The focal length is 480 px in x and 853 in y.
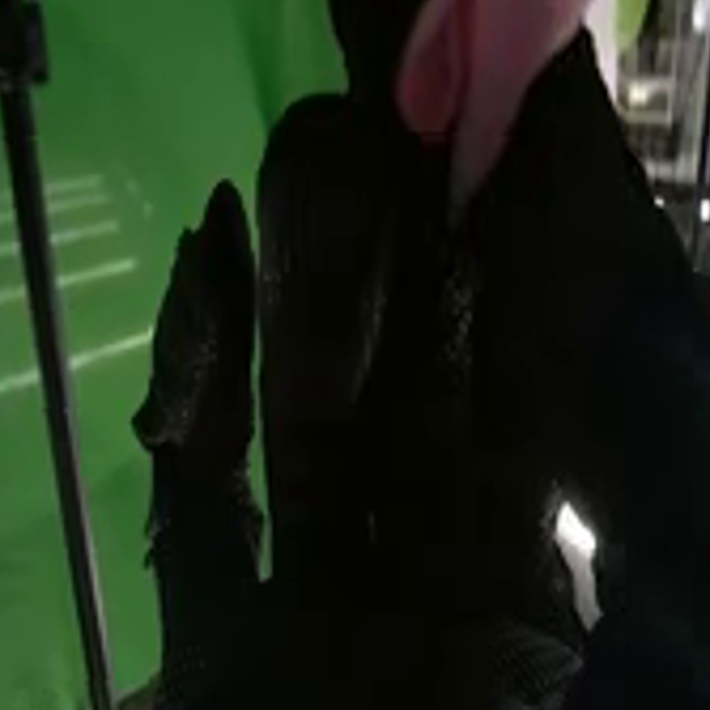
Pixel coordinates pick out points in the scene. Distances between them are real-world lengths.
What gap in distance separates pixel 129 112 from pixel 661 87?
414.1cm

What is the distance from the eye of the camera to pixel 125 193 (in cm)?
109.6

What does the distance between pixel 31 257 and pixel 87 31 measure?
2.707 feet

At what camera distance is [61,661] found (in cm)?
119.7

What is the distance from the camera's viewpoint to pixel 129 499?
1217 millimetres

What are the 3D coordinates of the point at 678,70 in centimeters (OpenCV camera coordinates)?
(253.5, -125.9, 369.8)

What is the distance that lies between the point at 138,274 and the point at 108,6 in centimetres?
33.7

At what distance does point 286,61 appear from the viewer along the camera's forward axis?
4.172 ft

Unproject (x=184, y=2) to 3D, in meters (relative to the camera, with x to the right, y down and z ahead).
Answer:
(-0.399, -0.466, 1.113)

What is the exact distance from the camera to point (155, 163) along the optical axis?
44.28 inches

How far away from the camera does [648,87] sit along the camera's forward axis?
3.876 m

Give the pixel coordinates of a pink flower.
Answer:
(512, 40)

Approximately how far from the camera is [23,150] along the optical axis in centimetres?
32.7

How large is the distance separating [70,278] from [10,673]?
55.9 cm

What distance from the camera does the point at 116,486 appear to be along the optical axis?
46.98 inches

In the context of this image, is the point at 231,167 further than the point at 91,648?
Yes

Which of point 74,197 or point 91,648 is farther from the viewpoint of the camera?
point 74,197
